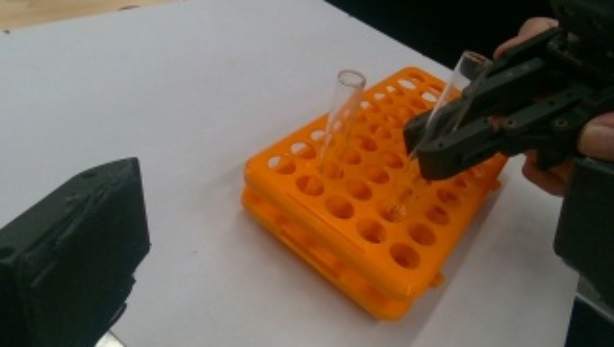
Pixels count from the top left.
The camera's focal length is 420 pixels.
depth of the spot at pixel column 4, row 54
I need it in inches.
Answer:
Close to 13.5in.
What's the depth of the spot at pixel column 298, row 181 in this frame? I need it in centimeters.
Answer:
25.4cm from the camera.
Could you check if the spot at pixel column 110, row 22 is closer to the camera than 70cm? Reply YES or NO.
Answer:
YES
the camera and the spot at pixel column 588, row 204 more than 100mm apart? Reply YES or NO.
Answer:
NO
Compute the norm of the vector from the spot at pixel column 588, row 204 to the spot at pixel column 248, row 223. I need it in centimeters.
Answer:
My estimate is 22.2cm.
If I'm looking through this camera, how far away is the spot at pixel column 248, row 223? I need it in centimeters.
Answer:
Approximately 28.0cm.
